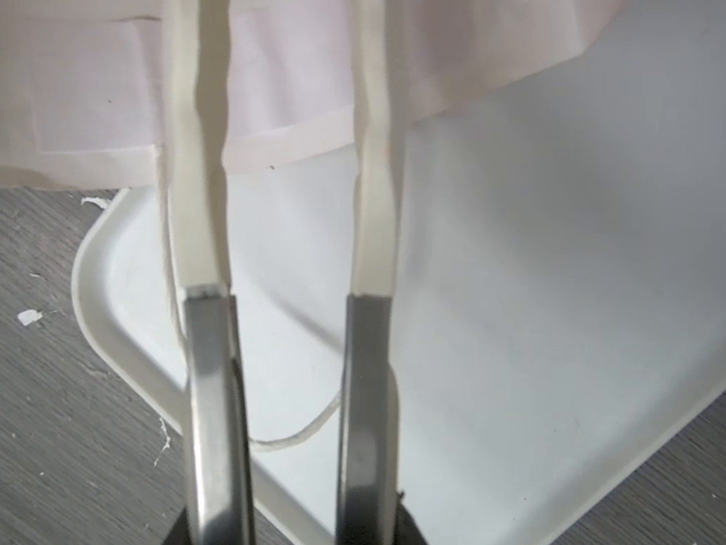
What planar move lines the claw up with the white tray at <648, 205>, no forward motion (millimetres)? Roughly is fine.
140 millimetres to the right and 20 millimetres up to line up with the white tray at <648, 205>.
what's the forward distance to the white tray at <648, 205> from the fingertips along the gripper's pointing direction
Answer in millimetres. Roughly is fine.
Something like 110 millimetres.
